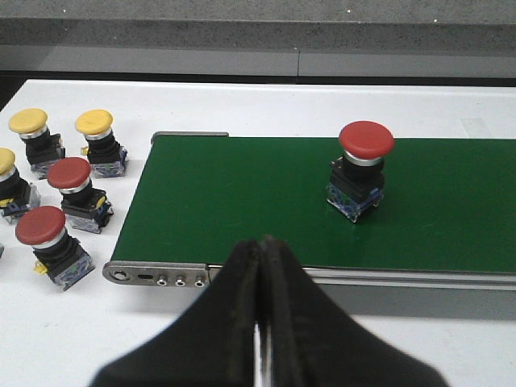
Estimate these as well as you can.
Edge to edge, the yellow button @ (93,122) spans four centimetres.
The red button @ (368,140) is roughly four centimetres across.
